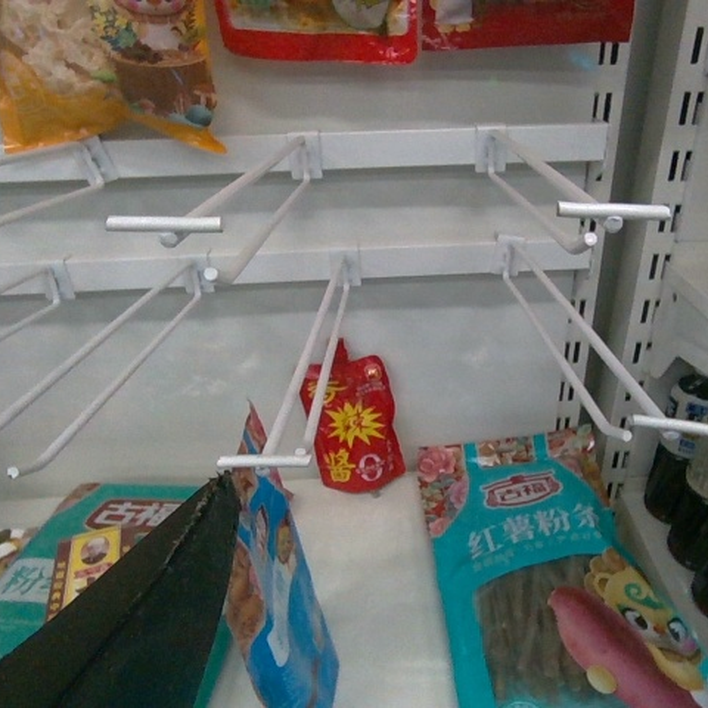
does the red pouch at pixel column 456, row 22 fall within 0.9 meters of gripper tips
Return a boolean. True
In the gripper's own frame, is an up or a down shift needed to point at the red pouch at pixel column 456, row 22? Up
